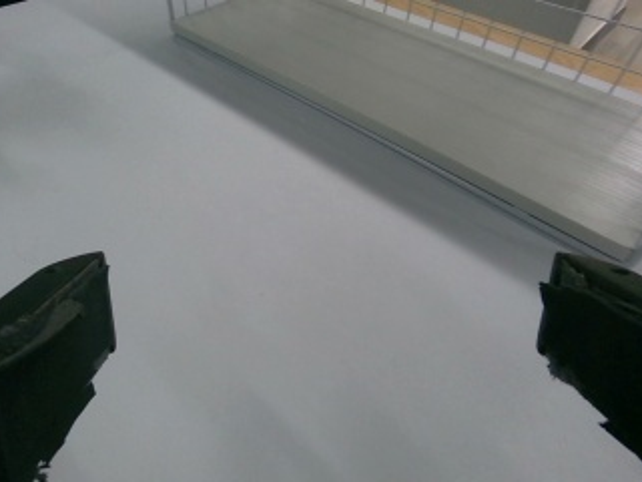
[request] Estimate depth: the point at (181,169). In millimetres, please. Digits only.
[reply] 278
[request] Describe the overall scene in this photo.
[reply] A plain, pale surface fills most of the view, with dark, ragged-edged gripper fingers at the lower left and right. Along the top is a flat greyish board with a thin wire railing around it. Some brownish and grey background shows beyond the wires.
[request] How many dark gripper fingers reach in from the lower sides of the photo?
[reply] There are two dark gripper fingers, one on each side.
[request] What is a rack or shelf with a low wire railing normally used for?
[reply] It is normally used for holding or storing items while the railing keeps them from falling off.
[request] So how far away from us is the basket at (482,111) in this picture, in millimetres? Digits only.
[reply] 314
